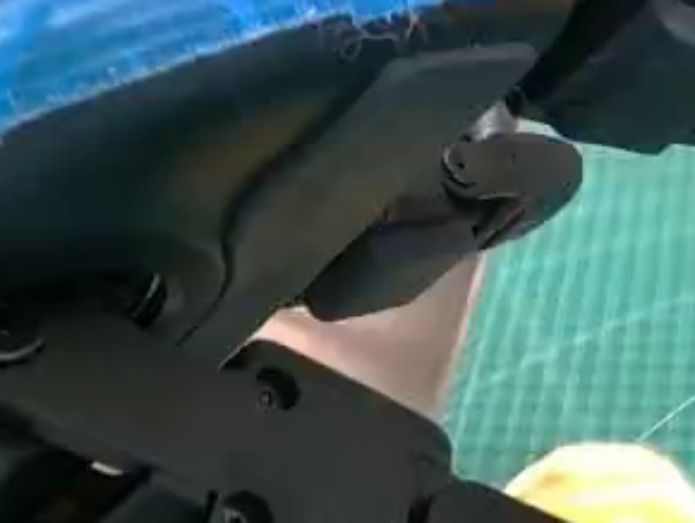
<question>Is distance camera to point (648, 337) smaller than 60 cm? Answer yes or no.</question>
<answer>yes</answer>
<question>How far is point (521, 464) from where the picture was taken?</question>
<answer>31.9 cm</answer>
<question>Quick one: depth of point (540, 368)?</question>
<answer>34.7 cm</answer>
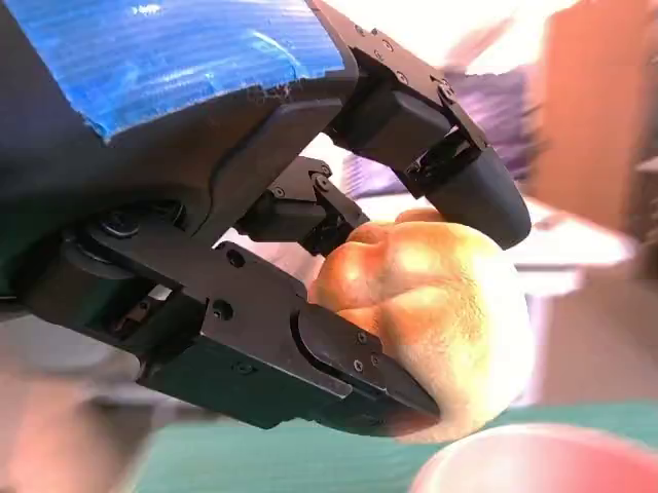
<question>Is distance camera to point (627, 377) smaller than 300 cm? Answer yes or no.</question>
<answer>yes</answer>
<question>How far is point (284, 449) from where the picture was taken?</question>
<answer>41.6 cm</answer>
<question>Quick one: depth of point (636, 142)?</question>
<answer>253.6 cm</answer>
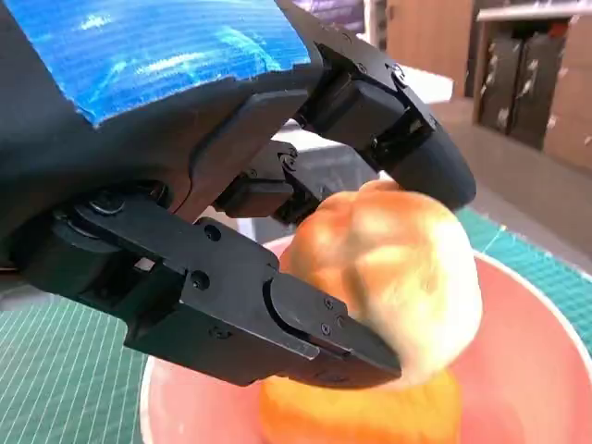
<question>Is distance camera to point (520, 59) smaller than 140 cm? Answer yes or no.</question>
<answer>no</answer>
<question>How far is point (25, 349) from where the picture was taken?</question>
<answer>33.6 cm</answer>
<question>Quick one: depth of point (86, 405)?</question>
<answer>27.2 cm</answer>
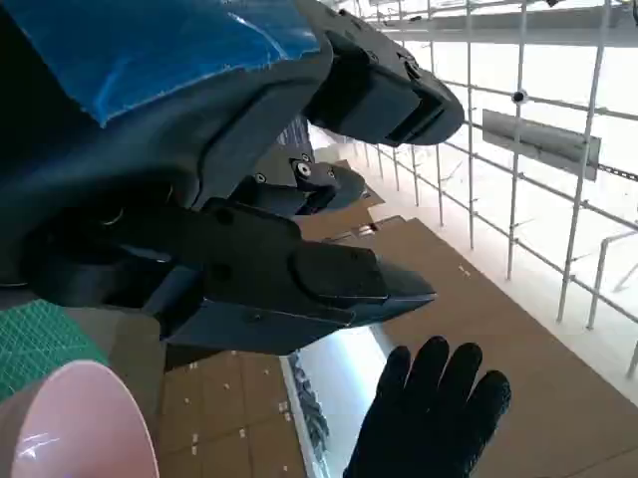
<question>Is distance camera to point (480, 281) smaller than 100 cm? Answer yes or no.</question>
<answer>no</answer>
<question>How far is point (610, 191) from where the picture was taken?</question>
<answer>239.9 cm</answer>
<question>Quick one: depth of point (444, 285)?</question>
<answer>291.9 cm</answer>
